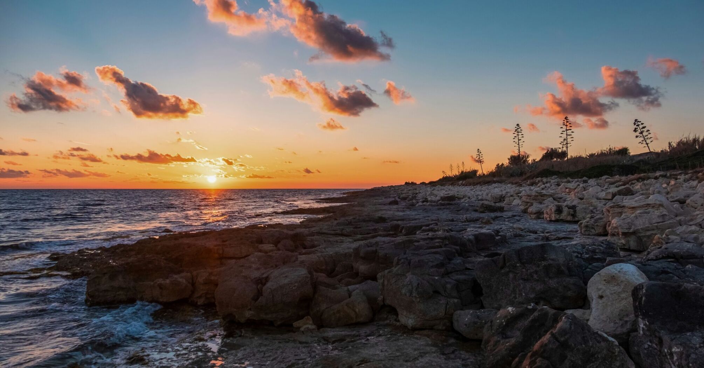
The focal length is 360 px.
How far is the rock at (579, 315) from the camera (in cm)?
444.5
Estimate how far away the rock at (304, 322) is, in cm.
601.6
